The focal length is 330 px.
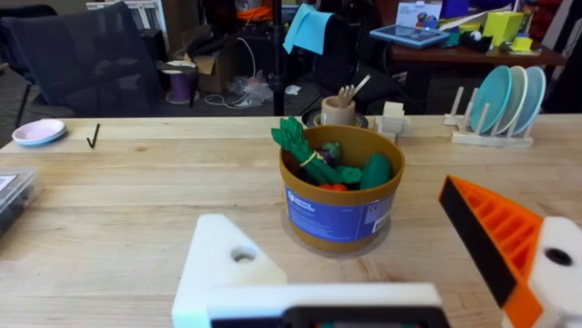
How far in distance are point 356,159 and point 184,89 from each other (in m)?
1.83

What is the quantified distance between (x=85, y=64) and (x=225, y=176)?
44.64 inches

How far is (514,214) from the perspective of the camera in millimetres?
131

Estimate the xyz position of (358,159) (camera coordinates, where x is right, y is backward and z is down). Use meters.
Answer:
(0.091, -0.427, -0.010)

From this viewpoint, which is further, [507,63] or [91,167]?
[507,63]

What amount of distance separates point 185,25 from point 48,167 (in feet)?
8.94

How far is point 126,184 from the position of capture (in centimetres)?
48.4

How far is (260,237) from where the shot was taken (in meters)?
0.40

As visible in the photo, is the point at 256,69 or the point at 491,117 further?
the point at 256,69

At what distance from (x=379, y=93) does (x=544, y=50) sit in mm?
743

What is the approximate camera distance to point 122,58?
1400 mm

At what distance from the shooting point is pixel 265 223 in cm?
41.6

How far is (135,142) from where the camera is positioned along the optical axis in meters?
0.58

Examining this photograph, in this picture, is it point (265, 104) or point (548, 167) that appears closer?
point (548, 167)

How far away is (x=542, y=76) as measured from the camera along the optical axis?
0.51 meters

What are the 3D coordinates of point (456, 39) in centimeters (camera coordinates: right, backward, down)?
(74.3, -146.9, -56.5)

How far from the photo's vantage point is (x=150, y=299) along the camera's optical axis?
329mm

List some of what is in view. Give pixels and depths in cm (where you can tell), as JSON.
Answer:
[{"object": "bucket", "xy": [341, 197], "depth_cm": 31.1}, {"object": "bare white holder", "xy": [227, 264]}]
